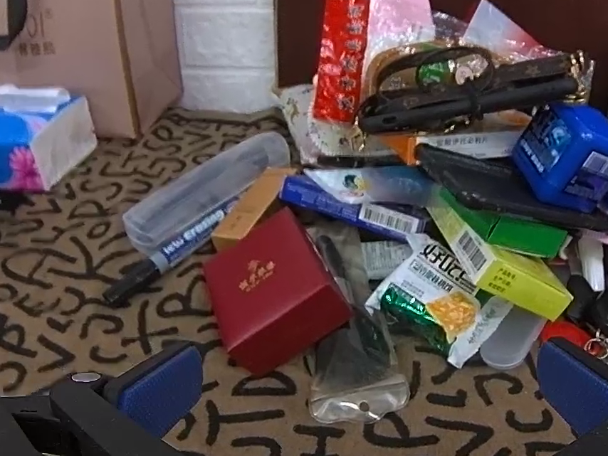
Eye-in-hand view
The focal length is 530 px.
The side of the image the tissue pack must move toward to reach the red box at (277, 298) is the right.
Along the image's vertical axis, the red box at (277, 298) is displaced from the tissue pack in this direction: down.
